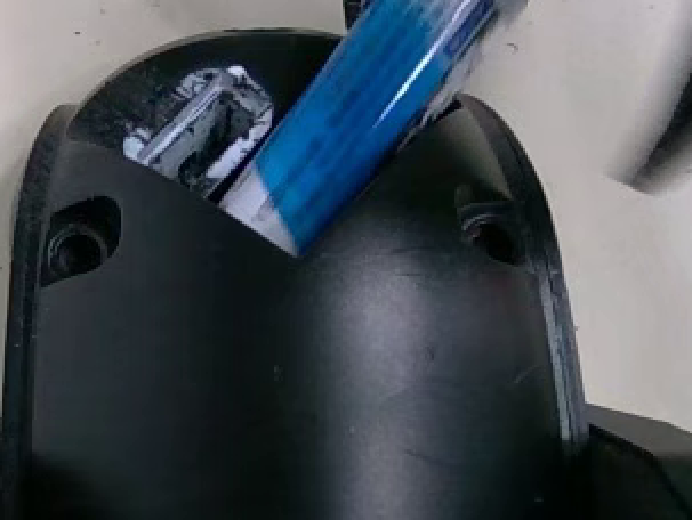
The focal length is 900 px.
Give me the range from the camera to the point at [12, 379]. Reply in plain English.
The depth is 8.2 cm.
What depth would a depth sensor at the camera report for the point at [457, 448]? Reply in plain English.
8.5 cm from the camera.
Would you say the point at [403, 297] lies more than 3.9 cm from where the camera is? Answer yes or no.
Yes
How far does the point at [220, 39] lie from the point of view of this shot? Reply in plain English.
Roughly 9.9 cm from the viewpoint.
Camera distance of the point at [419, 286]? Reply in plain English.
9.0 cm.
Range to the point at [195, 133]? Reply in plain English.
Roughly 9.6 cm from the viewpoint.
Give me the depth of the point at [515, 372]. Reply in plain English.
About 8.9 cm.
